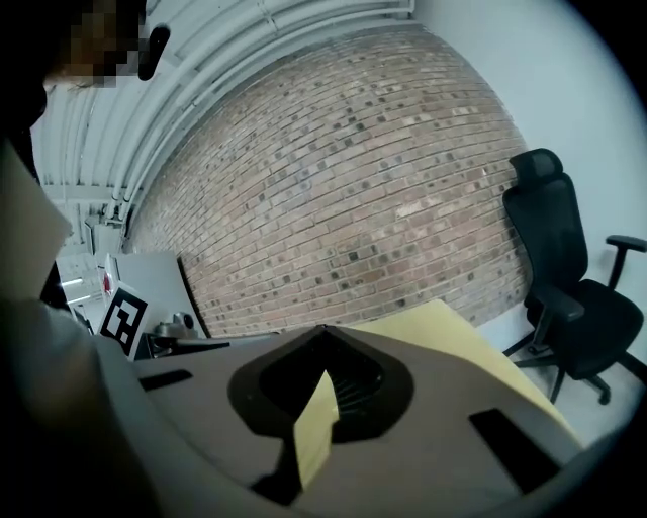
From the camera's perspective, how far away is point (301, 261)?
799 mm

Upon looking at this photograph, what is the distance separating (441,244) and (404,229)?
19.8cm

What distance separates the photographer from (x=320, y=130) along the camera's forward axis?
68.2cm

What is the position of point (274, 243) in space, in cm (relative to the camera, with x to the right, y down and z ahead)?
(-28.1, -6.5, 82.4)

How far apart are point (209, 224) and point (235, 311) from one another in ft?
2.149

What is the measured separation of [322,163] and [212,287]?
1.155 metres

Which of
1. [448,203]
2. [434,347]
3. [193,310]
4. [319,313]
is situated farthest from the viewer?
[193,310]

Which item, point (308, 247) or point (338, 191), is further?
point (308, 247)

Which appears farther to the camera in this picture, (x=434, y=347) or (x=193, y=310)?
(x=193, y=310)

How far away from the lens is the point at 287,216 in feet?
2.574

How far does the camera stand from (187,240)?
3.377 feet

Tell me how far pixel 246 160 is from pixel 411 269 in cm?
113.4

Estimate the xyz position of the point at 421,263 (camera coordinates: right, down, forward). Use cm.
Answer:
(46.0, 4.1, 66.1)

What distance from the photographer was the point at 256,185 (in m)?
0.807

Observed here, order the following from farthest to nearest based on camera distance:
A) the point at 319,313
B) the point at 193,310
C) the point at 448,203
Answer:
the point at 193,310
the point at 319,313
the point at 448,203

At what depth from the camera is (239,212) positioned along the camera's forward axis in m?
0.859

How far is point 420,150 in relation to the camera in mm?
587

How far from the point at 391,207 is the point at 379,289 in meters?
0.399

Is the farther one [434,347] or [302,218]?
[302,218]

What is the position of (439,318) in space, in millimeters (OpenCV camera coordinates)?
(357, 198, 393)

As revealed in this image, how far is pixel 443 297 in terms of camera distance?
2.135 ft

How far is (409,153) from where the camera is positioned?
1.975 ft

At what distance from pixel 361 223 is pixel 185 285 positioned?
1597 mm
